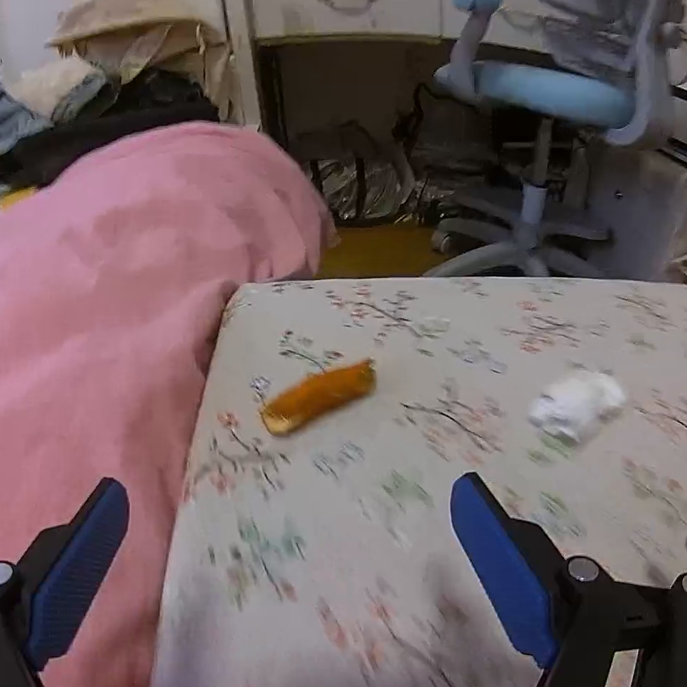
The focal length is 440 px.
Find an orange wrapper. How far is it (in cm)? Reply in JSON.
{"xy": [318, 395], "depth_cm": 21.6}
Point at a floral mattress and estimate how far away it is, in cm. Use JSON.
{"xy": [361, 563], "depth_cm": 16.2}
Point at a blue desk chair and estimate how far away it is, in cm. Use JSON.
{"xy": [561, 92], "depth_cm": 49.7}
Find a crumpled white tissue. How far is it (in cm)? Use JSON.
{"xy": [577, 402], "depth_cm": 20.3}
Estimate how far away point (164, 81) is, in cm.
67.2
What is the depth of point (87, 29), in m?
0.57
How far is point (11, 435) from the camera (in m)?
0.17
